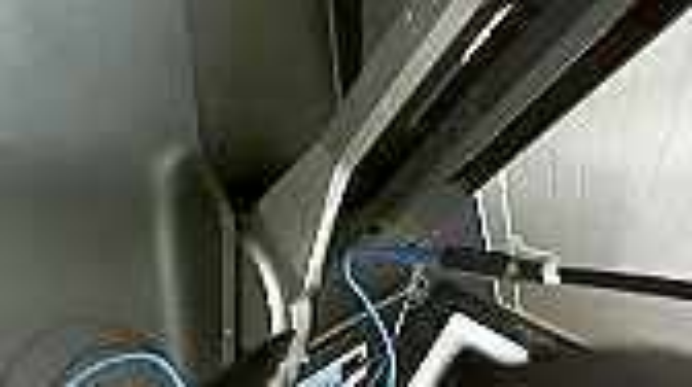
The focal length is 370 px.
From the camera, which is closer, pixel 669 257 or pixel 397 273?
pixel 397 273

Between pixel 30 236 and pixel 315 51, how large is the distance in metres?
0.305

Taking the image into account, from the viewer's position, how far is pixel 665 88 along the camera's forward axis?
0.667m

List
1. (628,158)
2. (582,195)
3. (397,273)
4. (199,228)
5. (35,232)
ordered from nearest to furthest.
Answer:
1. (35,232)
2. (199,228)
3. (397,273)
4. (628,158)
5. (582,195)

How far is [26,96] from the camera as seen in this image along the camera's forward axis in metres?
0.218

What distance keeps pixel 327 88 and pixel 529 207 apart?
1126mm

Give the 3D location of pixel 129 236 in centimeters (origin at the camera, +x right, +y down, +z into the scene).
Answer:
(-15.4, 2.4, 26.8)

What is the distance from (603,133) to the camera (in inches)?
34.36

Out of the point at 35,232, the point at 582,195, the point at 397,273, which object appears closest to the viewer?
the point at 35,232

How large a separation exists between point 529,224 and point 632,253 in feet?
1.039

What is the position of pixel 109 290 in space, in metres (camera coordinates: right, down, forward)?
(-0.166, 0.062, 0.263)

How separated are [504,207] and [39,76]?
1417 millimetres

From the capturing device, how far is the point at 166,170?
278 millimetres

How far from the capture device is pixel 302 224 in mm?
259

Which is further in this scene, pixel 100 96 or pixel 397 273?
pixel 397 273

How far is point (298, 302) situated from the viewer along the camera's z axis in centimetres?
27.1

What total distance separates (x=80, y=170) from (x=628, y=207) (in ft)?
4.145

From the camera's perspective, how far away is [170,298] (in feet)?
0.967

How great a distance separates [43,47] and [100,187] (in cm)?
9.0

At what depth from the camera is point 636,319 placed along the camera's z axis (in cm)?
144.6

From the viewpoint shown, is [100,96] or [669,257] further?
[669,257]

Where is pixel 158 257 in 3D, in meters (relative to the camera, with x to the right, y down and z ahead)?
(-0.141, 0.042, 0.284)

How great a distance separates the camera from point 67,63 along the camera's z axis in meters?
0.228
